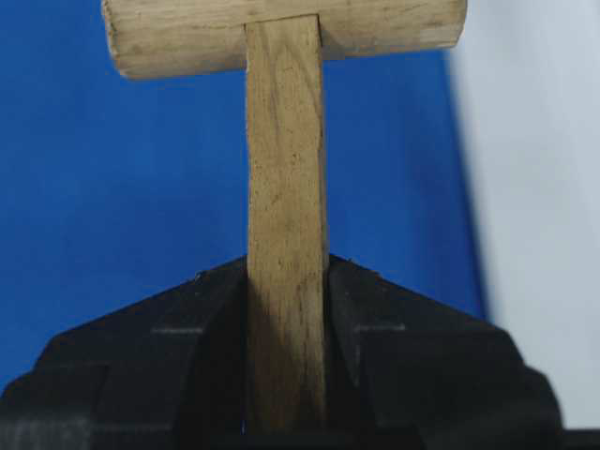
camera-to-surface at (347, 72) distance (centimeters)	30
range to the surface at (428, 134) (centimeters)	29
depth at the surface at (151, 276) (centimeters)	27
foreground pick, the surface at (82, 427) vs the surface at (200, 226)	surface at (82, 427)
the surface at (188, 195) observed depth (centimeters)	28
